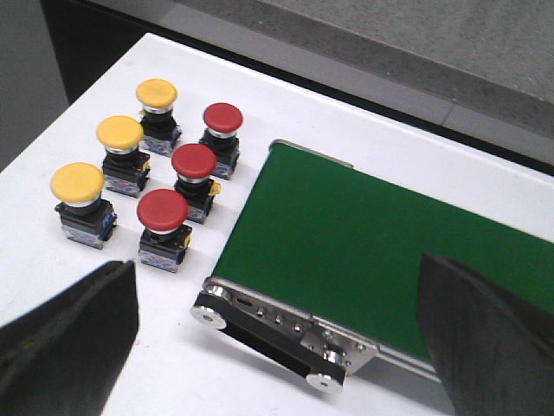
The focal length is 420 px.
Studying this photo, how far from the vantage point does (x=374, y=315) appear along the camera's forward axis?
12.14 inches

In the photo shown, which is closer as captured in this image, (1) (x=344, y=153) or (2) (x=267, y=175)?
(2) (x=267, y=175)

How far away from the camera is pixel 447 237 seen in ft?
1.194

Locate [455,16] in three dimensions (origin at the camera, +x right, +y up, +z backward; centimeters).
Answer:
(23.2, 22.5, -55.8)

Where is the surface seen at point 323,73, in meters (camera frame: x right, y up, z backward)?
(0.059, 0.149, -0.548)

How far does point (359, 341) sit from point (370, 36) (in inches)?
13.48

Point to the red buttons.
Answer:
[195, 161]

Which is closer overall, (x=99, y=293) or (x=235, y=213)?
(x=99, y=293)

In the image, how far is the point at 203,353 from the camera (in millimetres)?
338

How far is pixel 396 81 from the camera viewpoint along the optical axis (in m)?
0.519

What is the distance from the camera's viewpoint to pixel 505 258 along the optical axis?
14.20 inches

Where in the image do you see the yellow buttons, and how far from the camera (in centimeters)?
(119, 133), 36.3 centimeters

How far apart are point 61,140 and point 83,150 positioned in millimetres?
26

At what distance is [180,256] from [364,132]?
0.285 metres

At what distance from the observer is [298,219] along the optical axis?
349 millimetres

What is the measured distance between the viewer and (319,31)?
0.502 m

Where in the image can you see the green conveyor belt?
(363,251)

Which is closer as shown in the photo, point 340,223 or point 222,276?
point 222,276

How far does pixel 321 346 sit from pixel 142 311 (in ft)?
0.484

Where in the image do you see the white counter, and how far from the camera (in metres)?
[217, 365], 0.335 metres

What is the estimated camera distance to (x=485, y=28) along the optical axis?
55.0 cm
